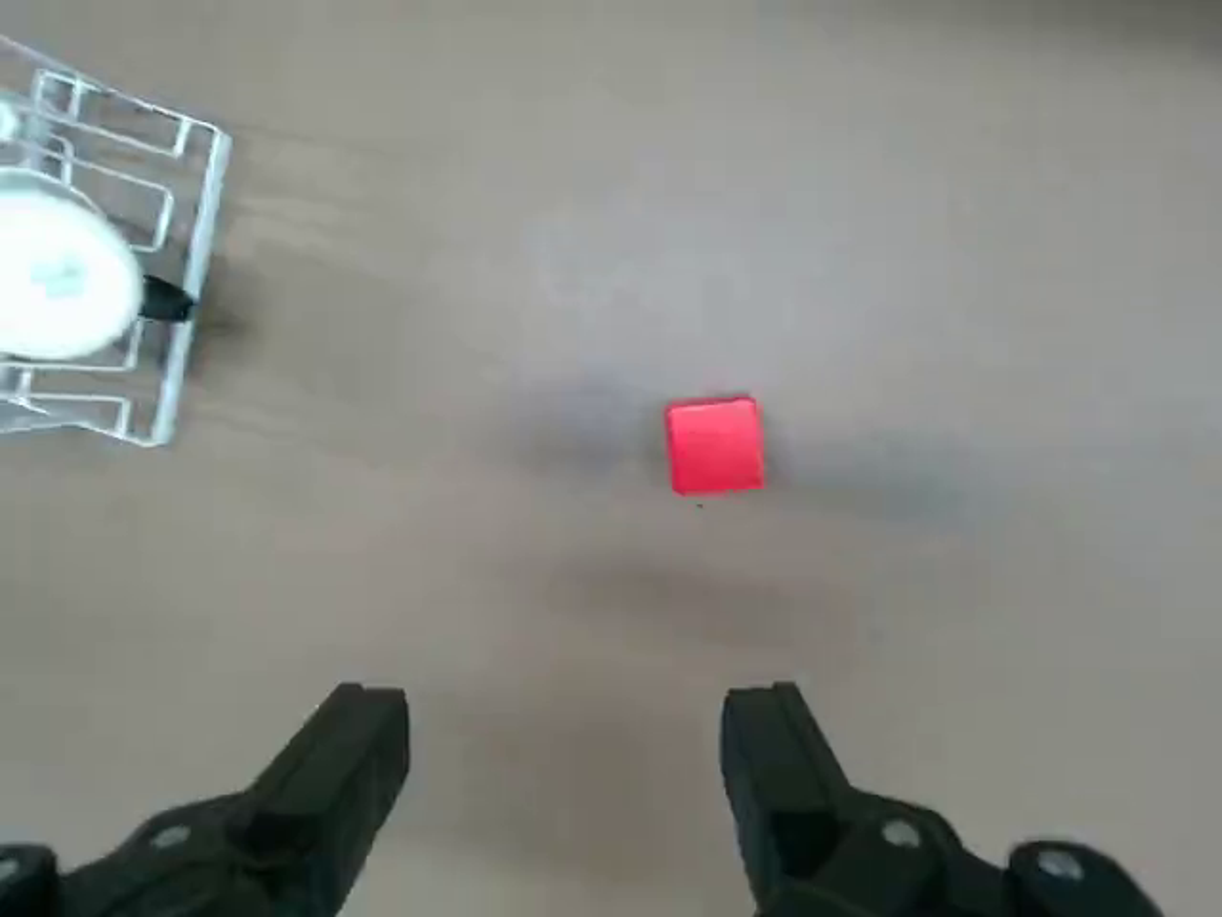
the red cube near 715,444 depth (from camera) = 39.2 centimetres
the red cube near 715,444 grip opening = 5.1 centimetres
